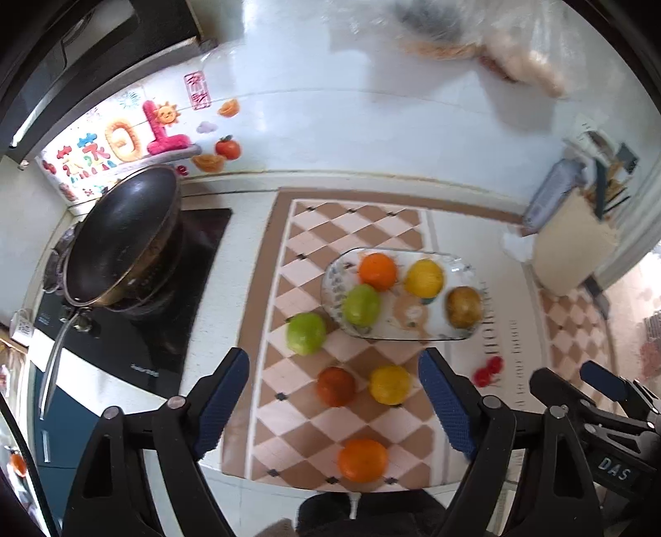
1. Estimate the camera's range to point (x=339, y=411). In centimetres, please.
Maybe 32.3 cm.
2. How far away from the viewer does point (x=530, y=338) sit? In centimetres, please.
It's 36.3 cm away.
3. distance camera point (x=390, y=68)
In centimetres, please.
Close to 28.9 cm.
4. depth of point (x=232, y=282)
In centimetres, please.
Approximately 42.4 cm.
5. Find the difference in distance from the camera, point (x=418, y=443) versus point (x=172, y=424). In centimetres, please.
I'd say 23.5 cm.
